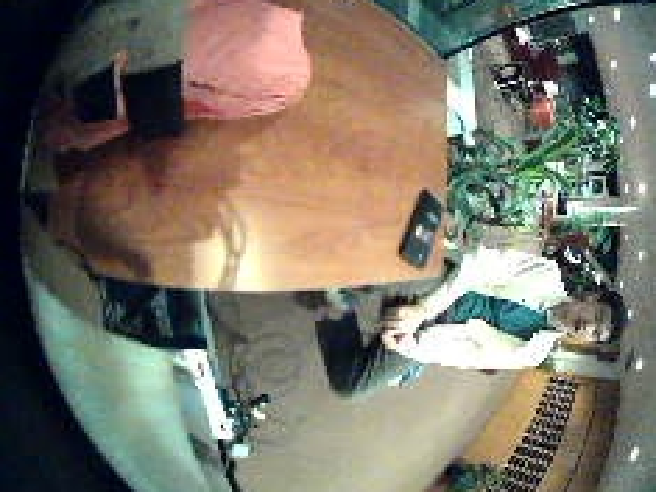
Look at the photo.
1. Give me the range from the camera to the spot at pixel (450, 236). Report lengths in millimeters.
approx. 742 mm
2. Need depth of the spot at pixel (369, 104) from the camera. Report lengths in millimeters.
approx. 323 mm
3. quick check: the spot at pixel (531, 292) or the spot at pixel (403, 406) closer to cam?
the spot at pixel (531, 292)
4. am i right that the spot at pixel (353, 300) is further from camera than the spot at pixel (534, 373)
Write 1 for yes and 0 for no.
0
